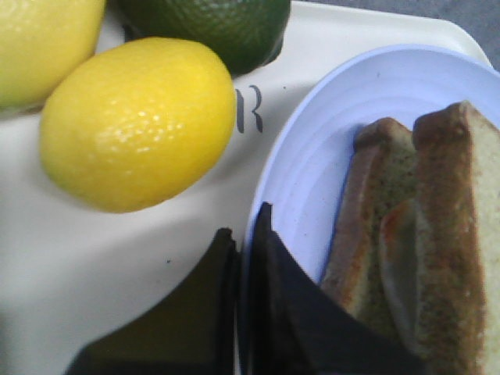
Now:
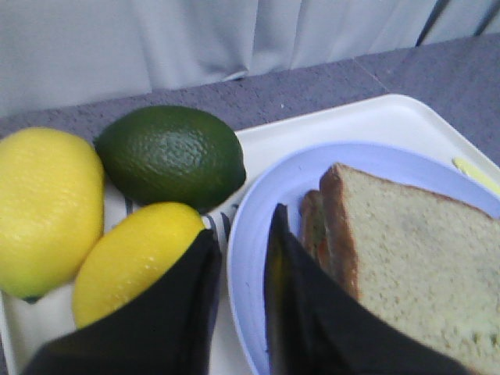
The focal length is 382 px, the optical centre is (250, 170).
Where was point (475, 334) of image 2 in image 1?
out of view
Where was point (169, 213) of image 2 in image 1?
[191, 51]
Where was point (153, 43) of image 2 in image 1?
out of view
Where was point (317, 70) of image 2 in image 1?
out of view
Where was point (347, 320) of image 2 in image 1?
on the gripper
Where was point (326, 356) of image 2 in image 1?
on the gripper
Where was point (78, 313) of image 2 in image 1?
[45, 145]
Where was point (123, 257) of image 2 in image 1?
[122, 86]
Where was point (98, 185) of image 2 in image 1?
out of view
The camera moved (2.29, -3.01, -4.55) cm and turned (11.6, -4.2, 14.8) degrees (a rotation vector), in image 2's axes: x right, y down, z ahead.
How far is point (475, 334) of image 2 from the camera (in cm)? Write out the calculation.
Match in image 1: out of view, so can't triangulate
Depth ≈ 17.3 cm
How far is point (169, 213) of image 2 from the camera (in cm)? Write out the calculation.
Match in image 1: (191, 51)
Lens distortion: small
With the camera's turn undone = (191, 51) rotated by (-11.6, 4.2, -14.8) degrees = (203, 146)
Parallax in y = 146 − 213 = -67 px
Pixels from centre = 146 − 170 = -24 px
Depth = (focal length × move down − pixels from centre × move ahead) ÷ parallax = (382 × (-3.01) − (-24) × (-4.55)) ÷ (-67) = (-1149.82 − 109.2) ÷ (-67) = -1259.02 ÷ (-67) = 18.8 cm
